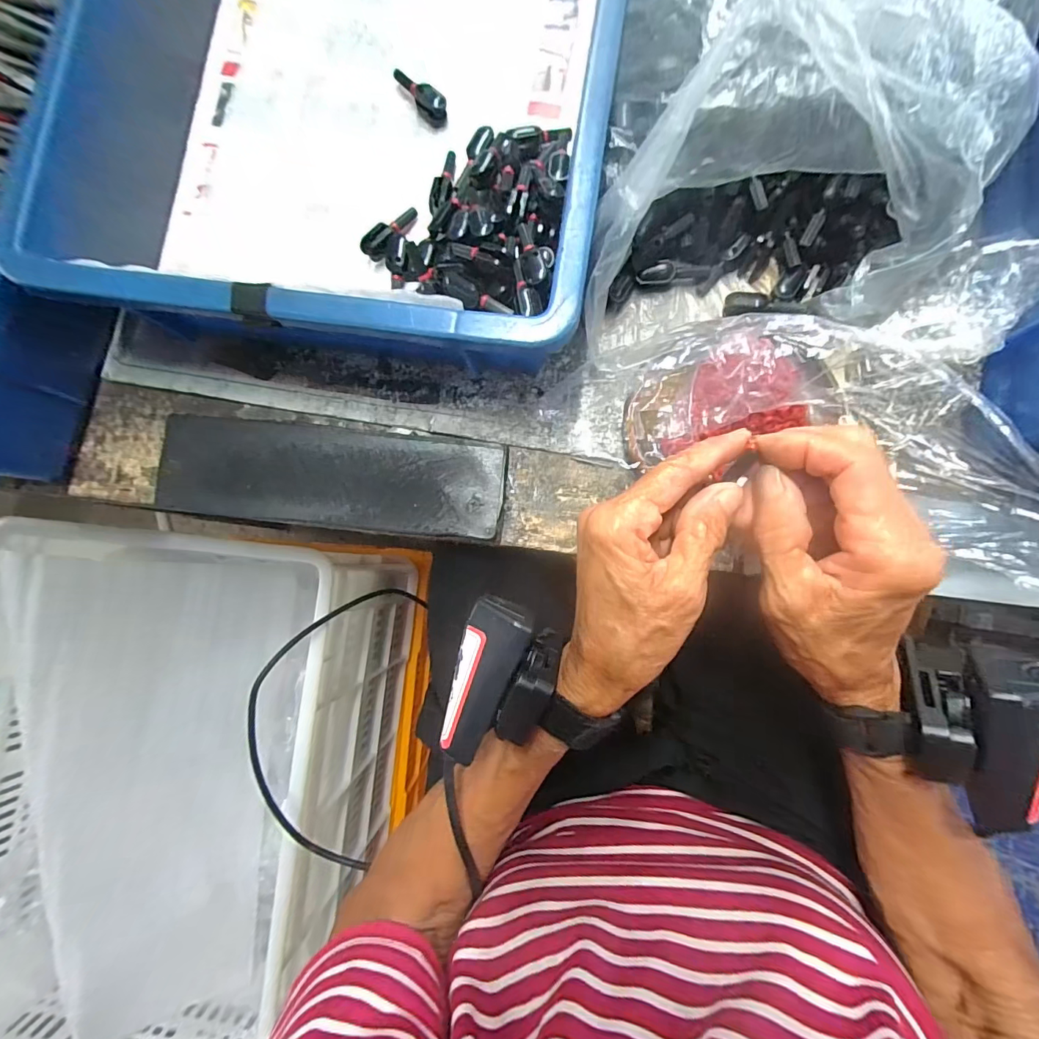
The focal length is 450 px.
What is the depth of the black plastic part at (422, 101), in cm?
28.7
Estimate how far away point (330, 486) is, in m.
0.268
